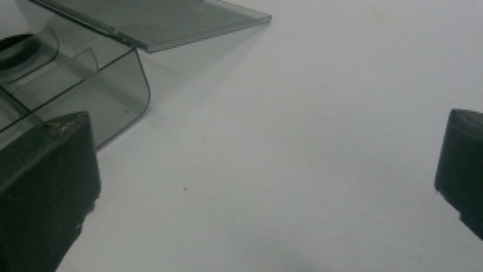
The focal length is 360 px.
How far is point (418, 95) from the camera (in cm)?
21.4
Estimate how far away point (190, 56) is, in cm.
26.8
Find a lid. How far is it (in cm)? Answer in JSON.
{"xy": [156, 15], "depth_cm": 31.9}
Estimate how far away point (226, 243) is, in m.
0.159
